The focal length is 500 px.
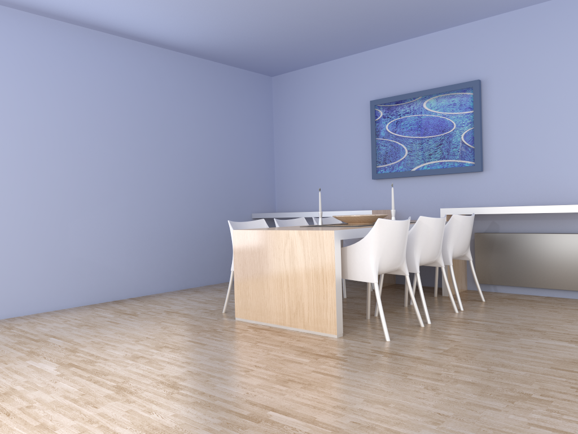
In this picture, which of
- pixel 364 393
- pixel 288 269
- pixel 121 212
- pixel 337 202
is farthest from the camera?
pixel 337 202

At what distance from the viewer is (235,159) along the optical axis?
632 cm

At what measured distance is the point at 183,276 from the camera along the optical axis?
225 inches

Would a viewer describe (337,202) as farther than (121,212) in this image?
Yes

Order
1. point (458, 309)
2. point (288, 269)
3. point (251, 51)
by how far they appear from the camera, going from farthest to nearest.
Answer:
point (251, 51) → point (458, 309) → point (288, 269)

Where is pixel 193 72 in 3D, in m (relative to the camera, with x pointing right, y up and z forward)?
(-1.11, 1.69, 5.85)

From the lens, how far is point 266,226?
4.57 meters

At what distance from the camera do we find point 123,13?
15.0ft

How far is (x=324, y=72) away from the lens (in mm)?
6260

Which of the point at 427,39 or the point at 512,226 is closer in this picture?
the point at 512,226

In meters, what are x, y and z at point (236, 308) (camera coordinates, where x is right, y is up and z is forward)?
(-0.42, -0.73, 3.99)

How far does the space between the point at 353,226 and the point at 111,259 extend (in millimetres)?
2585

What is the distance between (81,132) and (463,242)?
3.69 metres

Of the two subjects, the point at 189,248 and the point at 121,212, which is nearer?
the point at 121,212

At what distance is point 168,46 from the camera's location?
18.0ft

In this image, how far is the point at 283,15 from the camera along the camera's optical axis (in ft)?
15.5

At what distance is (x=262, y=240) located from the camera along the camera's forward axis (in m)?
3.78

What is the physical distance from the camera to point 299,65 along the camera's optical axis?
6.36 meters

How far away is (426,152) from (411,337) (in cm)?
258

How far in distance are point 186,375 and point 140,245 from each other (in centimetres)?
288

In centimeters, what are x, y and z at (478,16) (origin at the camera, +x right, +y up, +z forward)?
(185, 195, 487)

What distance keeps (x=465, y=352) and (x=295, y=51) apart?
13.3ft

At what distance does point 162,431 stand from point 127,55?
4.27 meters
